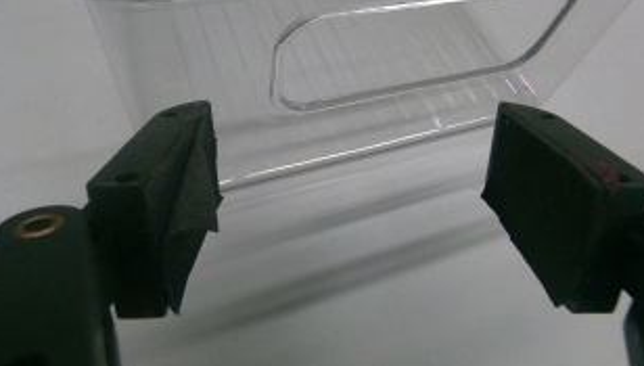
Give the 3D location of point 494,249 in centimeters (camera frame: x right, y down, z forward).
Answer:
(5.9, 2.3, 15.5)

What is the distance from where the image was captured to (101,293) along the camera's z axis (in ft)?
0.211

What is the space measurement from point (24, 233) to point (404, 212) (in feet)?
0.373

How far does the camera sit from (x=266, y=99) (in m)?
0.116

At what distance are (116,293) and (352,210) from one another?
0.292 ft

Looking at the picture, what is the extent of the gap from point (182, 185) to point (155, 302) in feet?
0.070

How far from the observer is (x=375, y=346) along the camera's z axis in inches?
5.31

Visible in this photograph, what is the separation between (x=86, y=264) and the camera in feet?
0.214

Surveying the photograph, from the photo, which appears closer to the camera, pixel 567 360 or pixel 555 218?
pixel 555 218

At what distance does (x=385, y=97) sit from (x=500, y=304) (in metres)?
0.078

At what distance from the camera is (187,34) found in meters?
0.086

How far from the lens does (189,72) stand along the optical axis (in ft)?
0.316

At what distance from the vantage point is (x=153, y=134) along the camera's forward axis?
86 millimetres

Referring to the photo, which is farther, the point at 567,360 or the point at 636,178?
the point at 567,360

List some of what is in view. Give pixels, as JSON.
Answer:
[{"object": "clear plastic bin", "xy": [369, 47]}]

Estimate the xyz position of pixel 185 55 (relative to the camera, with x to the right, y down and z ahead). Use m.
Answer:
(-0.028, -0.026, 0.091)

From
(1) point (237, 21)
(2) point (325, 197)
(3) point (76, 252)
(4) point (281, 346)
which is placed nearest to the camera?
(3) point (76, 252)

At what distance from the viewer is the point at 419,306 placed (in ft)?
0.466
